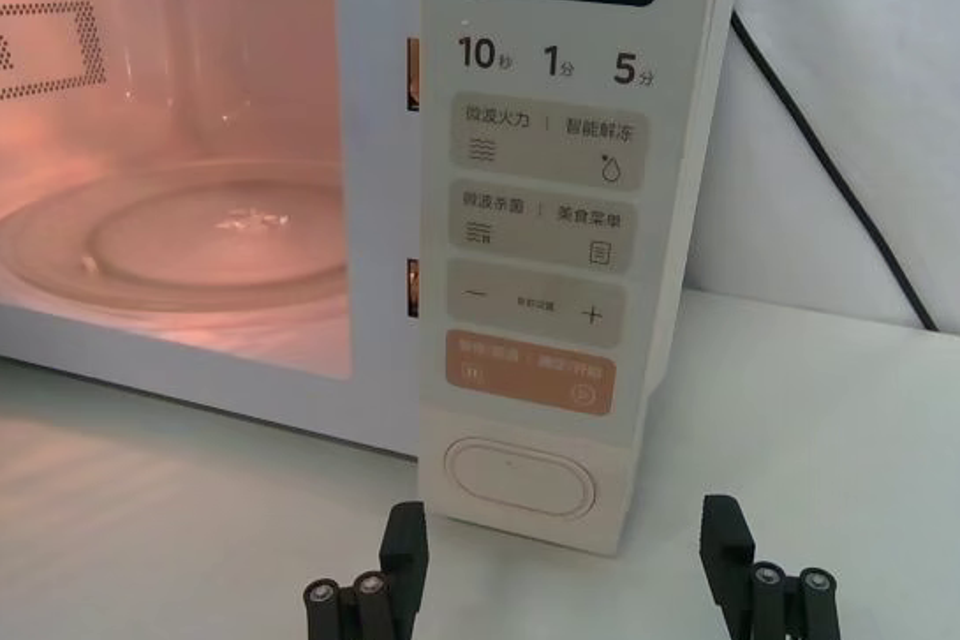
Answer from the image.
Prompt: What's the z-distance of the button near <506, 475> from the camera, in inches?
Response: ~9.9 inches

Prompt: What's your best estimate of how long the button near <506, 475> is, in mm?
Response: ~55 millimetres

